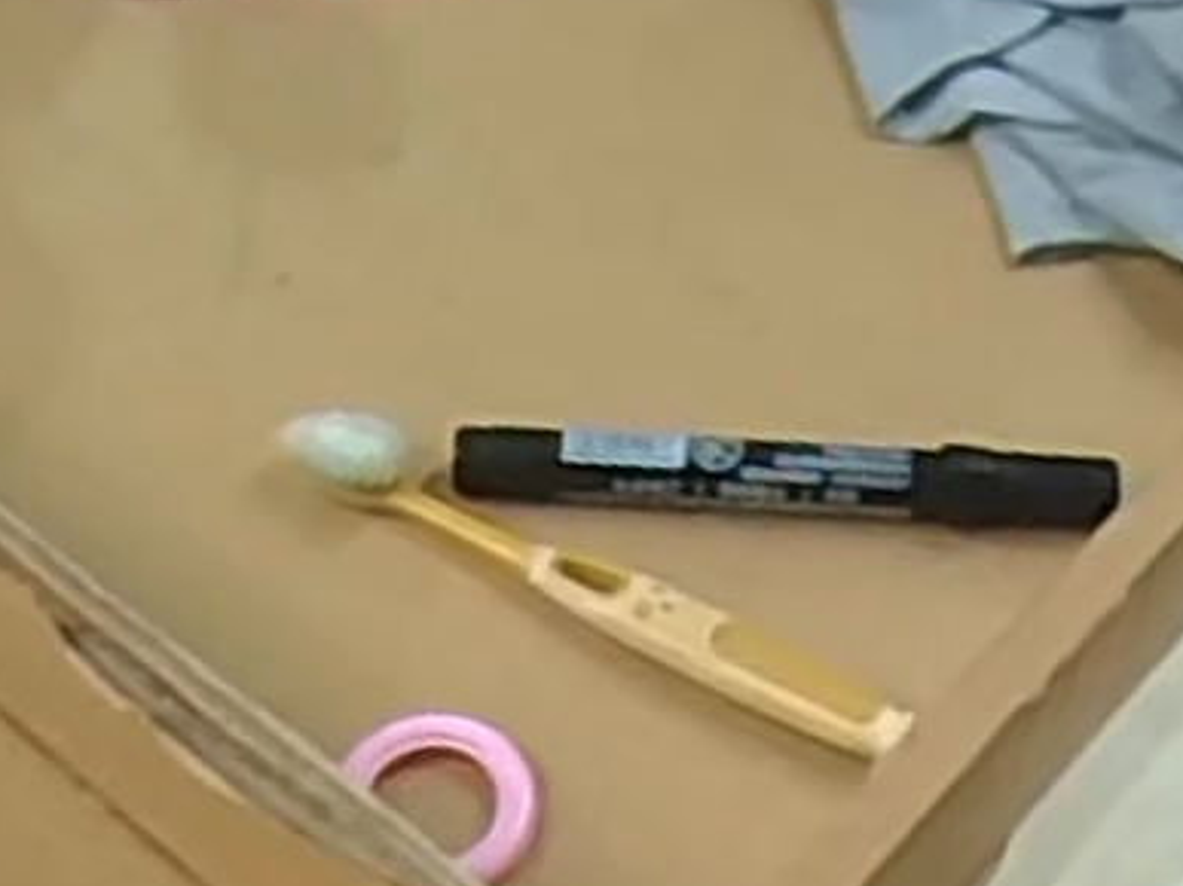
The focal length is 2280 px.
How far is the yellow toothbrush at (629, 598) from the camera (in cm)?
44.4
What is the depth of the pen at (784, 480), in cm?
46.1
